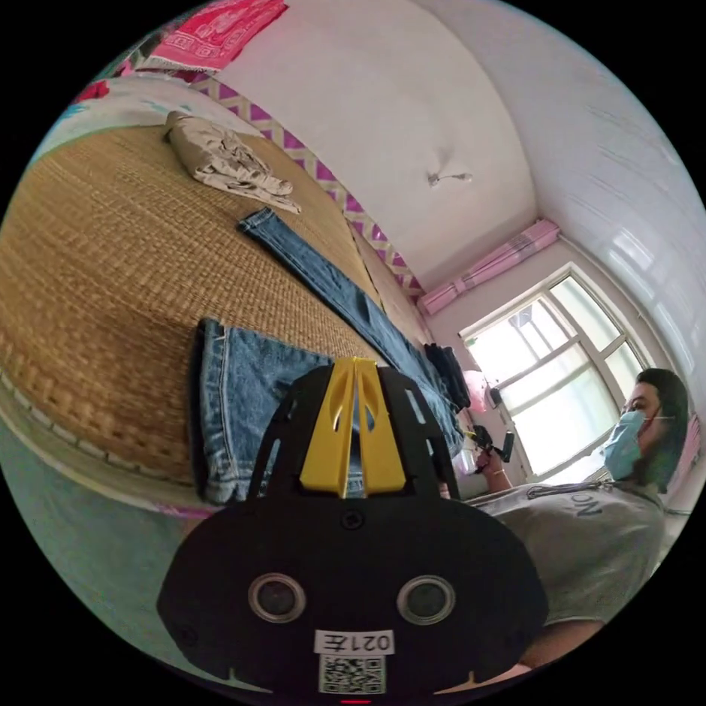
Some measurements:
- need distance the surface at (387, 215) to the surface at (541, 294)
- 2.98 m
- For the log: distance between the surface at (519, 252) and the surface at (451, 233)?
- 1.33 m
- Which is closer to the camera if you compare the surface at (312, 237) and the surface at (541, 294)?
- The surface at (312, 237)
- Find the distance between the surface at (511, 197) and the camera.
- 2.48 m
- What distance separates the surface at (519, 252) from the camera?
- 2.85 m
